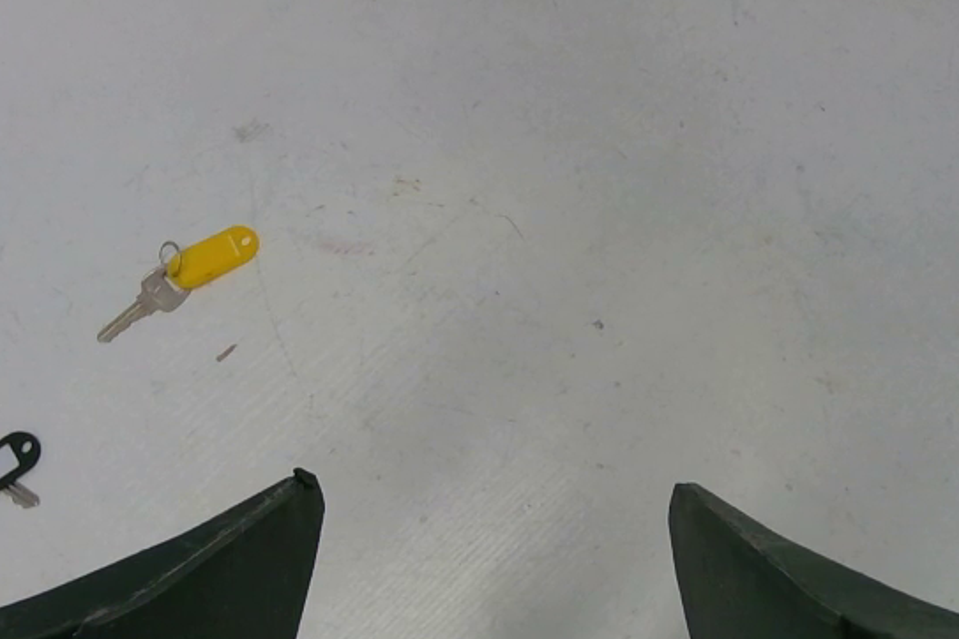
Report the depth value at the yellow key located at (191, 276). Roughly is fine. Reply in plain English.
The distance from the camera to the yellow key located at (191, 276) is 36 cm.
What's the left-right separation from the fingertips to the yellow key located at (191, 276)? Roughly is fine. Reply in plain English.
The arm's lateral step to align the jaws with the yellow key located at (191, 276) is 16 cm left.
